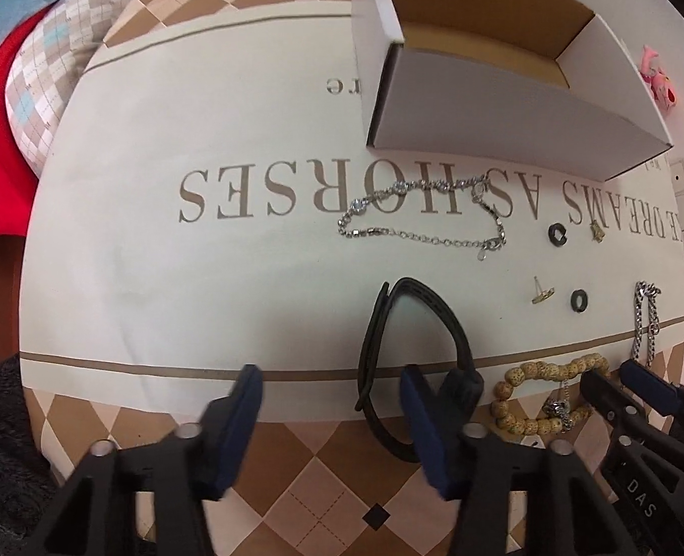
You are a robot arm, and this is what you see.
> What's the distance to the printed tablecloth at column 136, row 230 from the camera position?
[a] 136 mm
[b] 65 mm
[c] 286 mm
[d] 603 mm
a
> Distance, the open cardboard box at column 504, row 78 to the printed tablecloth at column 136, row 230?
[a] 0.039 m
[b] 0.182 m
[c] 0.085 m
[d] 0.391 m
b
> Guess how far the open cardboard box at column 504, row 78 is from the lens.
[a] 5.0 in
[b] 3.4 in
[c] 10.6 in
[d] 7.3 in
b
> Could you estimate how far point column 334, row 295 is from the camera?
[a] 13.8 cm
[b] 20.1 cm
a
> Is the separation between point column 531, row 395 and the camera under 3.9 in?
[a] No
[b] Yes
a
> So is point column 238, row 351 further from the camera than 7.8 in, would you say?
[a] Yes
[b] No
b
